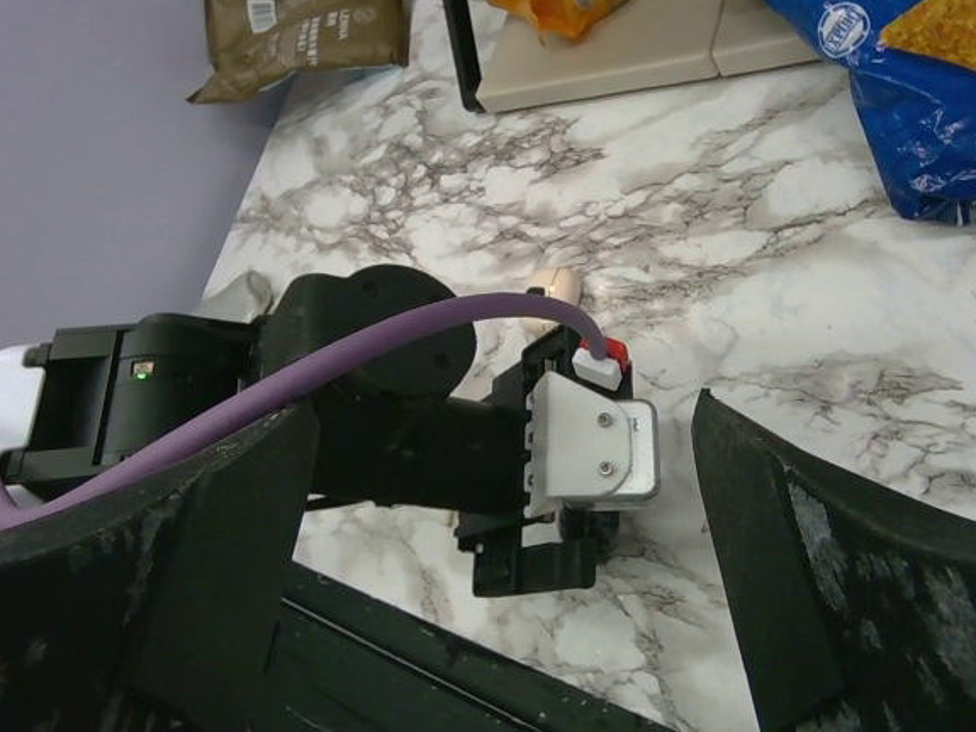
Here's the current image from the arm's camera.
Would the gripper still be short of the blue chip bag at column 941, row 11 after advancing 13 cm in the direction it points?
yes
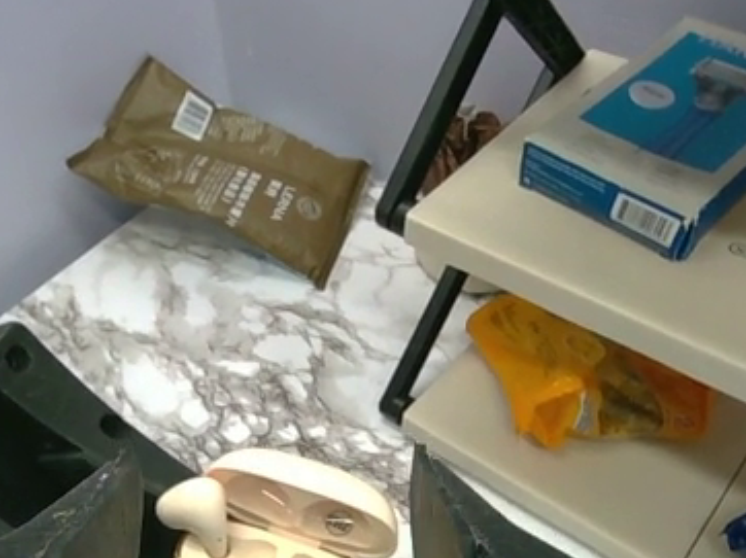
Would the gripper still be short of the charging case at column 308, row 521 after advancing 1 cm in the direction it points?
yes
